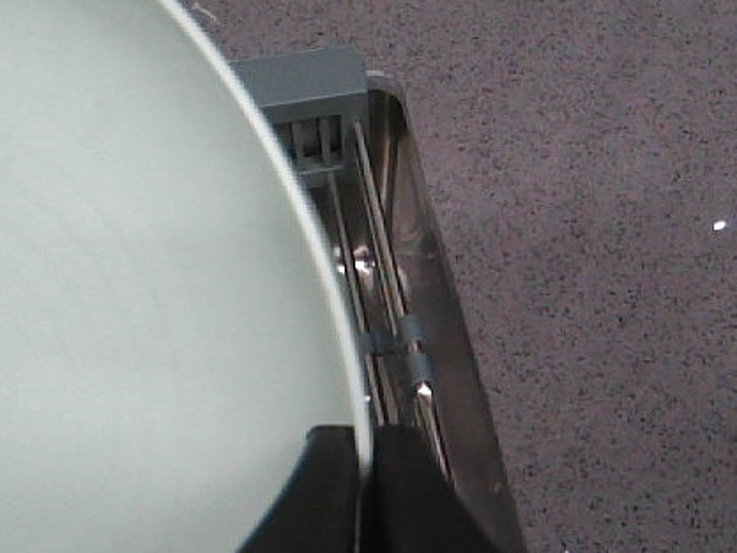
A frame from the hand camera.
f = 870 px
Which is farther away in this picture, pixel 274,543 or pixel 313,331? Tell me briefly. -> Pixel 313,331, it's more distant.
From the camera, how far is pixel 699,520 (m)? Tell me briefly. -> Pixel 699,520 sits about 0.383 m away.
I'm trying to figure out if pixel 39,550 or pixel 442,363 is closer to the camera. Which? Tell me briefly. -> That would be pixel 39,550.
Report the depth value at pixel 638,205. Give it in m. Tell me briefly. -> 0.462 m from the camera.
